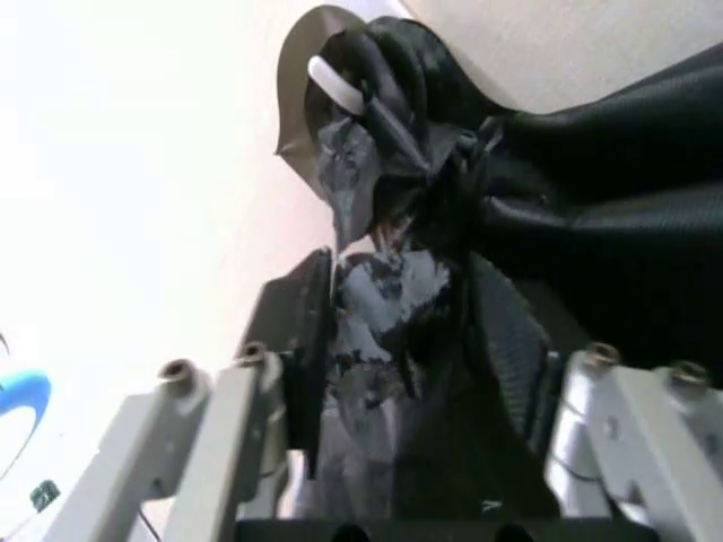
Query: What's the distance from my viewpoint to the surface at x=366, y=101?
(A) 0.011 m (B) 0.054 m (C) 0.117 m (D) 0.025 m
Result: C
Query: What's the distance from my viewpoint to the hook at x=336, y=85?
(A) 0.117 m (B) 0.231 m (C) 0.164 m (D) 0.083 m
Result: A
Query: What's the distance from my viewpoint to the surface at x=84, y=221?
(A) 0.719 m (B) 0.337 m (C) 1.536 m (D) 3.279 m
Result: B
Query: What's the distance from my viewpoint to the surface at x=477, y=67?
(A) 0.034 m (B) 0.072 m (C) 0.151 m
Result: C
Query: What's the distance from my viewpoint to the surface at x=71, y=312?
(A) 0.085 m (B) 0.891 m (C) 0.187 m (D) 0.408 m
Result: D
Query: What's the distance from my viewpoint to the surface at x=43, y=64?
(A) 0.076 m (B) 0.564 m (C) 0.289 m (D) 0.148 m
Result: C
